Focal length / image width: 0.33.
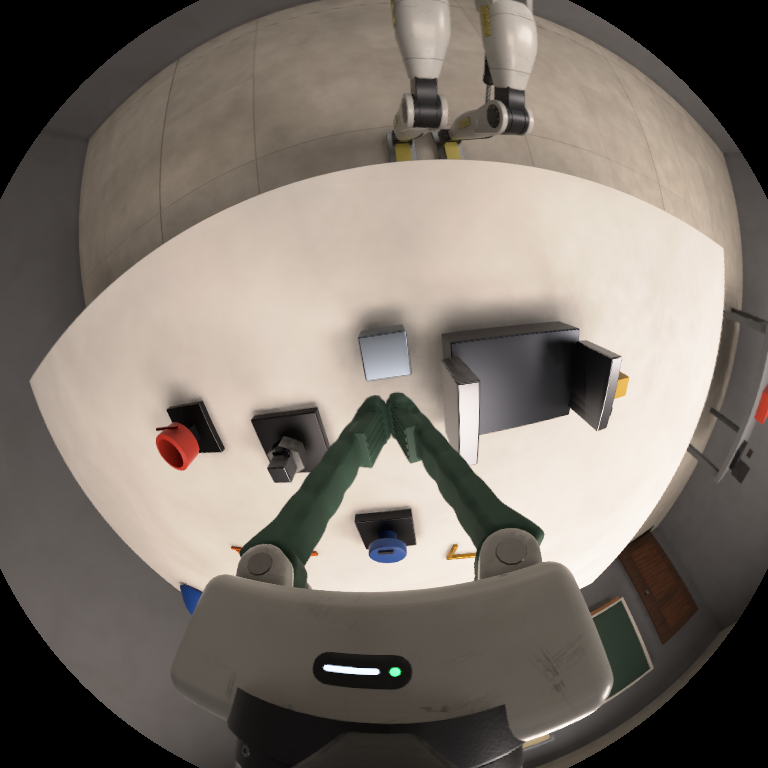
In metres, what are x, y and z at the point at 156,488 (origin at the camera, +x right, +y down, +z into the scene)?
(-0.565, 0.259, 0.421)

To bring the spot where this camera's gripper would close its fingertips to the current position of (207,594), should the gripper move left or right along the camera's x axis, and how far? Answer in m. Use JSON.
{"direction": "left", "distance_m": 0.050}

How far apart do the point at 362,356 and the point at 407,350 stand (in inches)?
1.85

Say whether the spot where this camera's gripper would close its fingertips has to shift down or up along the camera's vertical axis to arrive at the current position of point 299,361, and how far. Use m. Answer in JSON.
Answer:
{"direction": "up", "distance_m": 0.048}

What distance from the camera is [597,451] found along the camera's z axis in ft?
1.232

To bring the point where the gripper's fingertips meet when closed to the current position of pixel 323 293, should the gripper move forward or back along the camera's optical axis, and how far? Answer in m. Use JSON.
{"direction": "forward", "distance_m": 0.095}

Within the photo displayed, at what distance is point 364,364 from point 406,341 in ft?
0.163

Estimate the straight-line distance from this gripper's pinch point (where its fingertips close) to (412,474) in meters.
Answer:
0.234

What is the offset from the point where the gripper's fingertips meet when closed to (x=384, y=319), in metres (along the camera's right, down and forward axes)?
(-0.003, -0.094, 0.108)

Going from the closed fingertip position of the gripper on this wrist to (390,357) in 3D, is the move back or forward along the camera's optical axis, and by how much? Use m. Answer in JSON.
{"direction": "forward", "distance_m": 0.089}

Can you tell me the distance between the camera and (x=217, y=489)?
40.1 centimetres

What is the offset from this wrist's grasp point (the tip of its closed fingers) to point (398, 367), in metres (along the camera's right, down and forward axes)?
(0.012, -0.038, 0.094)

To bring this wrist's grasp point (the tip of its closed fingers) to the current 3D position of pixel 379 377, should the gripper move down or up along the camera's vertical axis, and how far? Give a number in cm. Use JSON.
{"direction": "up", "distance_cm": 2.8}

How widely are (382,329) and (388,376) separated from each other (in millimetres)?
51

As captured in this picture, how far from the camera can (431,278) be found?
26.5cm

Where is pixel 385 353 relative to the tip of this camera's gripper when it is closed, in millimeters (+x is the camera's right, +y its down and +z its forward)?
(-2, -52, 87)

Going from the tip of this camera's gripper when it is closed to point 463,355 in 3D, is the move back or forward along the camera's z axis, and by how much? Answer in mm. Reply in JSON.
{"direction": "forward", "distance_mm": 78}

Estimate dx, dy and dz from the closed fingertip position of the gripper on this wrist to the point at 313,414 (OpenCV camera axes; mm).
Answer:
(-92, 18, 138)

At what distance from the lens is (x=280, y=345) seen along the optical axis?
293mm

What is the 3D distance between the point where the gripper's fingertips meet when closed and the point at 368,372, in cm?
10.3
